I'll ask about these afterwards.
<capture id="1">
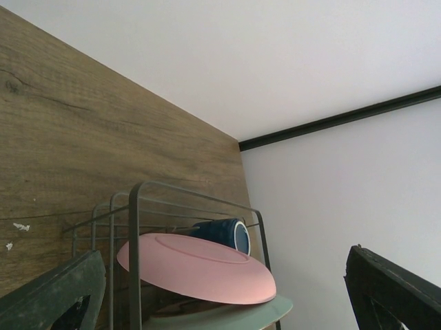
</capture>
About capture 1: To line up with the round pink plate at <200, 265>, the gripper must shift left.
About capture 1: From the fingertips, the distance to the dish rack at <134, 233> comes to 15.2 cm.
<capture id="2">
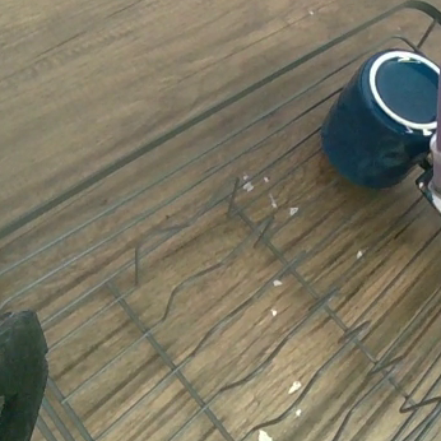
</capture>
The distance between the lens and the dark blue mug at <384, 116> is 34.1 cm.
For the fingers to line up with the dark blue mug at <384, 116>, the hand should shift 7.5 cm to the right.
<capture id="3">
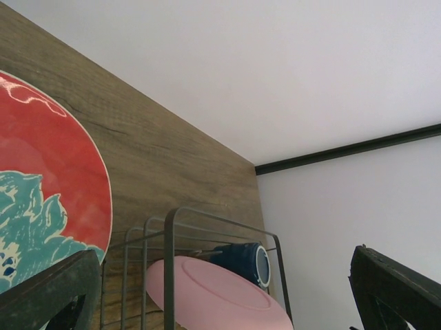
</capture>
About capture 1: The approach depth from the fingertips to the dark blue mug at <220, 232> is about 31.0 cm.
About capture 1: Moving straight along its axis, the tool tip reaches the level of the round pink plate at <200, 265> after 14.2 cm.
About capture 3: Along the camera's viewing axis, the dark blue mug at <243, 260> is 47.1 cm out.
